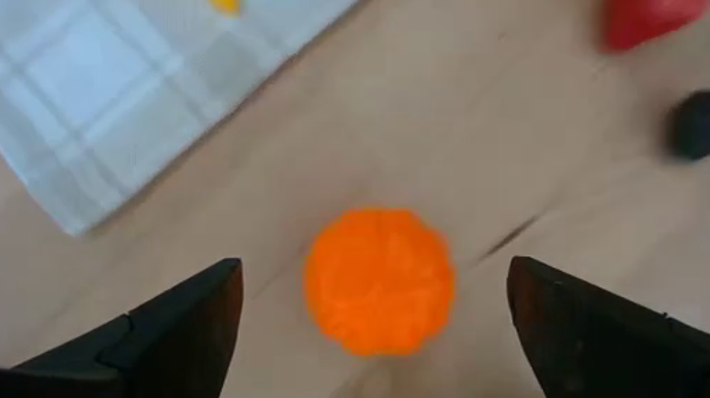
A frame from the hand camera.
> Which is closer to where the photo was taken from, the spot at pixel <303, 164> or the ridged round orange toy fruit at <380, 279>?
The ridged round orange toy fruit at <380, 279>.
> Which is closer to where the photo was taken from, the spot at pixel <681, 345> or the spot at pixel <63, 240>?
The spot at pixel <681, 345>.
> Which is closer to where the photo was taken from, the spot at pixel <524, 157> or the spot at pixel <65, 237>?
The spot at pixel <65, 237>.
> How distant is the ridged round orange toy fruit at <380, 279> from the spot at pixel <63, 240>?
Roughly 11.3 cm.
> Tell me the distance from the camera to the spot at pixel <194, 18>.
Roughly 16.1 cm.
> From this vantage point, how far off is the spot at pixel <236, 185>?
Roughly 16.5 cm.
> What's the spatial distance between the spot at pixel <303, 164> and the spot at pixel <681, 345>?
Roughly 12.6 cm.
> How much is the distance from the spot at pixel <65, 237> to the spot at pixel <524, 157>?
Roughly 17.3 cm.
